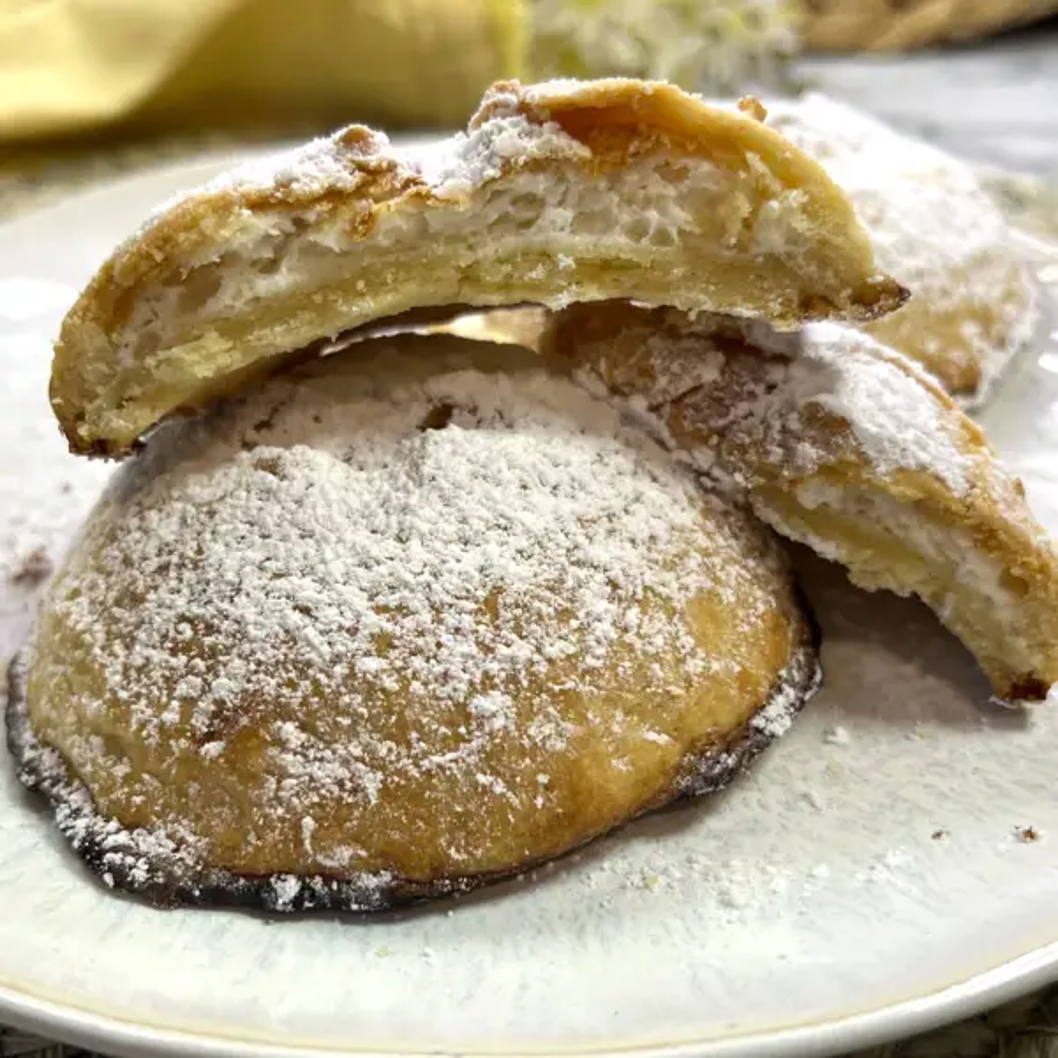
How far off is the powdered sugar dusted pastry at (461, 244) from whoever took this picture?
21.1 cm

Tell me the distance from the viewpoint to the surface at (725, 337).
22.9 cm

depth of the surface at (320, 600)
20.5 cm

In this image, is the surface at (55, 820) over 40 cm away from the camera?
no

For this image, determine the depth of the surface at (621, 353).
23.2 cm

